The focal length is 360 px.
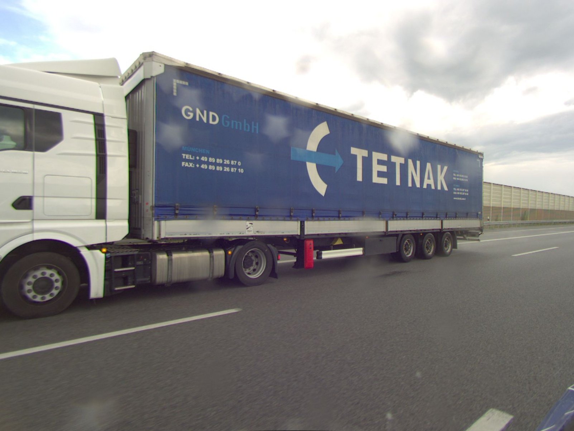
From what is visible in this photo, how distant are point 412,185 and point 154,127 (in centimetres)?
804

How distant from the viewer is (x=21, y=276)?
16.7ft

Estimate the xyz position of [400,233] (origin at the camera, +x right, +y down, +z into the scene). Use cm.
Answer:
(351, 55, 1096)

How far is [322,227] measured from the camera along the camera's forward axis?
855 centimetres

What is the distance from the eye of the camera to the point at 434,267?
976 cm

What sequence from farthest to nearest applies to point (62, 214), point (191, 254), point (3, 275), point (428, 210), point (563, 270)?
point (428, 210), point (563, 270), point (191, 254), point (62, 214), point (3, 275)

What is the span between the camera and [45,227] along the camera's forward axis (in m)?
5.13

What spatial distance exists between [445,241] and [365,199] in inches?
186

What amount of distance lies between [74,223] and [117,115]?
1760 millimetres

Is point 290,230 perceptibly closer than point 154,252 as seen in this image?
No

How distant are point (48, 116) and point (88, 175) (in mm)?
926

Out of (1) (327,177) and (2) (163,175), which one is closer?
(2) (163,175)

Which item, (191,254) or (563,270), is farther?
(563,270)

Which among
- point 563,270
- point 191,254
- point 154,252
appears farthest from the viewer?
point 563,270

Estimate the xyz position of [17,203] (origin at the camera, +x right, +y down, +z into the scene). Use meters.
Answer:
(-3.70, -0.17, 4.97)

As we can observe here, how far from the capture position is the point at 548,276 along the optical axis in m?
8.40

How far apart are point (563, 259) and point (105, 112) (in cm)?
1367

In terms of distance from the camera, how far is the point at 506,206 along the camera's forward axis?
163 ft

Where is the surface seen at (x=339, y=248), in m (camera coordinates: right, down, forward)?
(1.38, 0.81, 9.25)

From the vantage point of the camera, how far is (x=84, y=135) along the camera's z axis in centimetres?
541

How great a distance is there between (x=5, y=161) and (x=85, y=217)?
120 centimetres

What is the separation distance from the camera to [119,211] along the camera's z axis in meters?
5.75

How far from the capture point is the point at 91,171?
5503 millimetres
